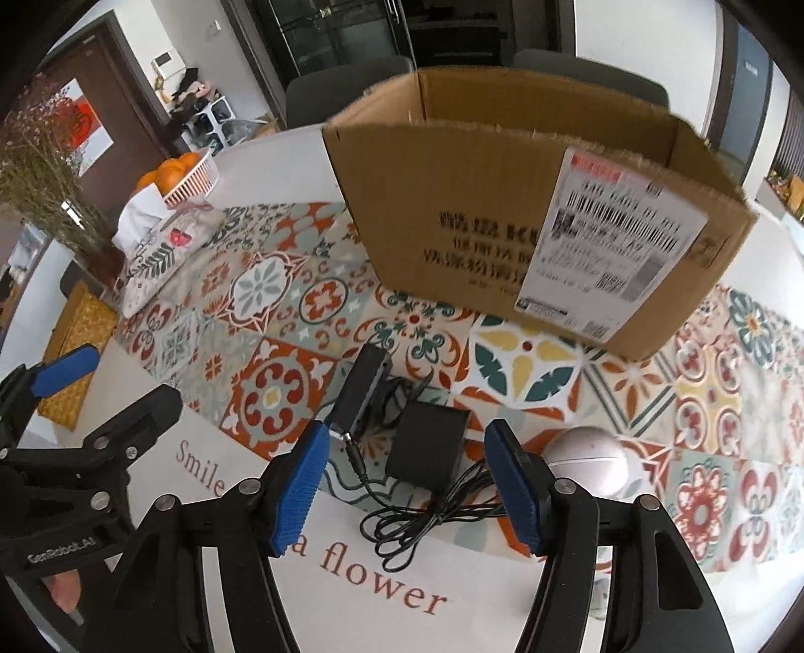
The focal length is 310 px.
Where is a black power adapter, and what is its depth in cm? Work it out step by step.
Position in the image: (427, 442)
Opposite edges: (392, 440), (461, 457)
Size in the image = √((461 - 392)² + (457 - 440)²) = 71 px
True size ≈ 4.2 cm
Depth = focal length × true size / size in the image = 310 × 4.2 / 71 = 18.3 cm
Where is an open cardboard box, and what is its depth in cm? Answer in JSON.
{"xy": [527, 211], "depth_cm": 13.5}
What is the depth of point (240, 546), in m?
0.05
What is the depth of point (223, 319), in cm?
30.2
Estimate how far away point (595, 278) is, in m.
0.15
